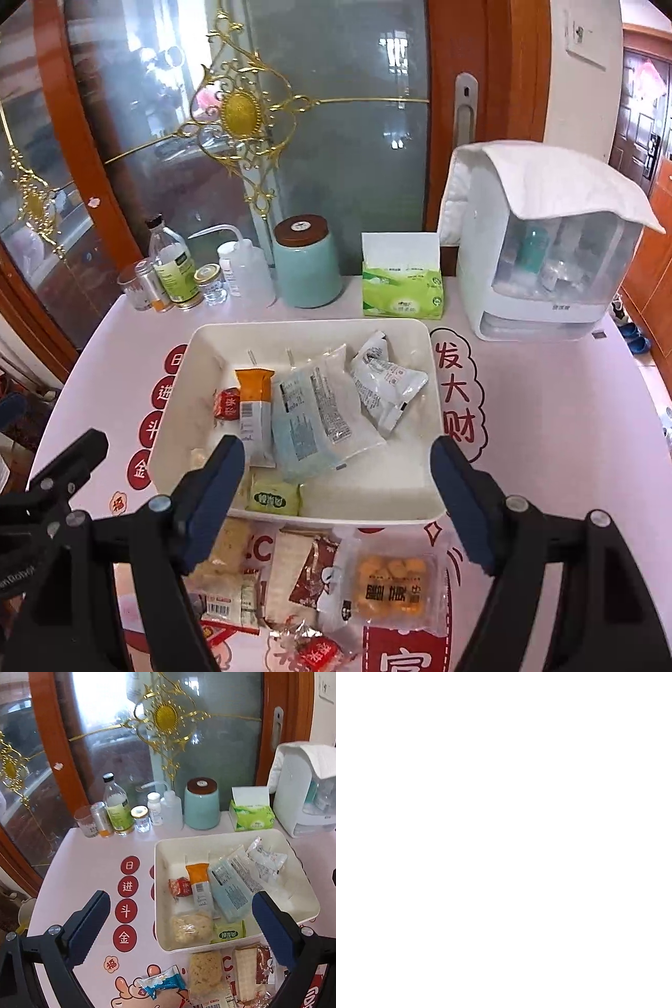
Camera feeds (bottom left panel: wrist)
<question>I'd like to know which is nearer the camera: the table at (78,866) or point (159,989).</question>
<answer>point (159,989)</answer>
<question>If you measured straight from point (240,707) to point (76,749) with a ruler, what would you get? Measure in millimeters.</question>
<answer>approximately 509 mm</answer>
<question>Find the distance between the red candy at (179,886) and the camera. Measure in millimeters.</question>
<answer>approximately 377 mm</answer>
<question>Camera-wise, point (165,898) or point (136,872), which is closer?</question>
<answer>point (165,898)</answer>
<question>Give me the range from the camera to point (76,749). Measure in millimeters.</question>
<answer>approximately 454 mm</answer>
